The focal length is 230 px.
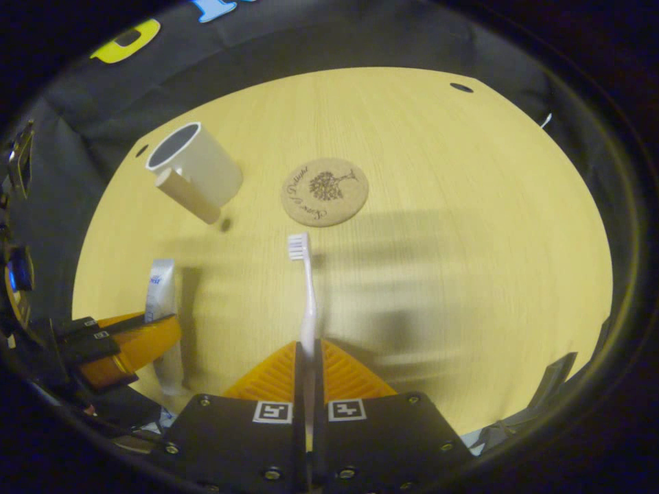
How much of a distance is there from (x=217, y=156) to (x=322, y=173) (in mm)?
121

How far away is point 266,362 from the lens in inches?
4.23

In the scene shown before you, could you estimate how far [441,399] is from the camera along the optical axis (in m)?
0.136

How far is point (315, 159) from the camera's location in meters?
0.249

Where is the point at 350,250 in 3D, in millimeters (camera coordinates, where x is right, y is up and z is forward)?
(20, -3, 204)

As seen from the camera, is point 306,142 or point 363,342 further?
point 306,142

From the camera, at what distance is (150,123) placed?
1.525ft

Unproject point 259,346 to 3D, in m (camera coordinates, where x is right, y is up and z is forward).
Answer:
(-0.064, -0.107, 0.180)

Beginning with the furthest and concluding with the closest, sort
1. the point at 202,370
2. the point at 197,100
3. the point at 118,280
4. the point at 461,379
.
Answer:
the point at 197,100, the point at 118,280, the point at 202,370, the point at 461,379

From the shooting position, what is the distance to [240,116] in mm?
345

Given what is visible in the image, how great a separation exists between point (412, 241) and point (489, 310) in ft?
0.363

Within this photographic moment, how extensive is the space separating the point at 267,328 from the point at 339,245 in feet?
0.368

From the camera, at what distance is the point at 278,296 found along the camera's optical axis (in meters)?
0.197

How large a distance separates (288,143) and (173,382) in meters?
0.367

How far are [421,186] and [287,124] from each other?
23.4cm

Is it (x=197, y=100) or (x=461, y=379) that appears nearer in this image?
(x=461, y=379)

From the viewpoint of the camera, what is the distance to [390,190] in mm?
222

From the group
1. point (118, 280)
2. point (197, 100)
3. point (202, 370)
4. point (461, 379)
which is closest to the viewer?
point (461, 379)

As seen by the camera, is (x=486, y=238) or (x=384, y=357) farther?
(x=486, y=238)

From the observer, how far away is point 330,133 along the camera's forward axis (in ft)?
0.892

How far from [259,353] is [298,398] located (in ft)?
0.393

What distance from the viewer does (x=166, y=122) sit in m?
0.492

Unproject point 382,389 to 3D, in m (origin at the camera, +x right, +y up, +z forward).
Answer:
(0.028, -0.076, 0.082)
